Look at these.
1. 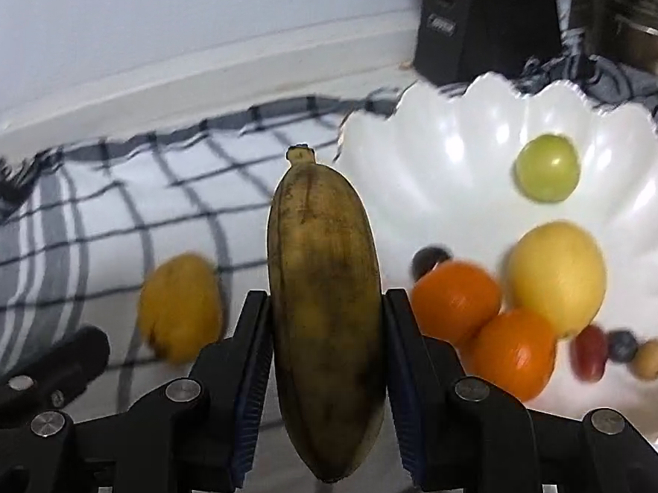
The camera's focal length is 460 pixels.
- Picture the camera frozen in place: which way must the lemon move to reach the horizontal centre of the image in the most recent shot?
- left
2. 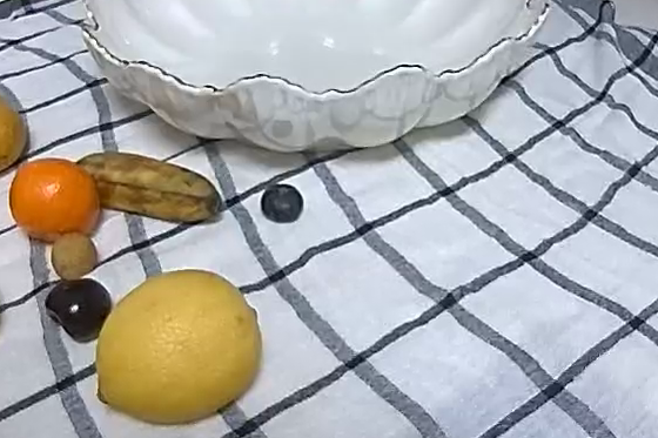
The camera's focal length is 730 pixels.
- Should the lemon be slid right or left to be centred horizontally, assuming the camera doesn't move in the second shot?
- right
